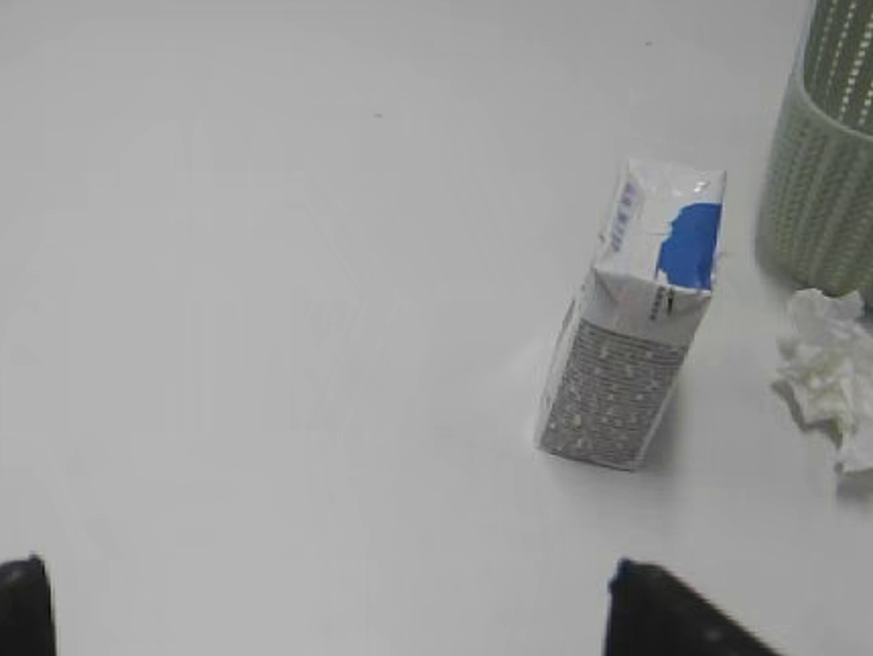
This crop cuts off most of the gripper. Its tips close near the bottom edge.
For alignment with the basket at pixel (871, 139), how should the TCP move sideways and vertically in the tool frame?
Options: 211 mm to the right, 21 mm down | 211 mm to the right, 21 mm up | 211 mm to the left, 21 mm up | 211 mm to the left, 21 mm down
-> 211 mm to the right, 21 mm up
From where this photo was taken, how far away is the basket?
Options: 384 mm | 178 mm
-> 384 mm
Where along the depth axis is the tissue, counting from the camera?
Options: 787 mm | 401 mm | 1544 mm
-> 401 mm
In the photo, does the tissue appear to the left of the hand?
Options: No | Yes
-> No
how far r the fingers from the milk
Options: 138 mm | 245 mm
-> 245 mm
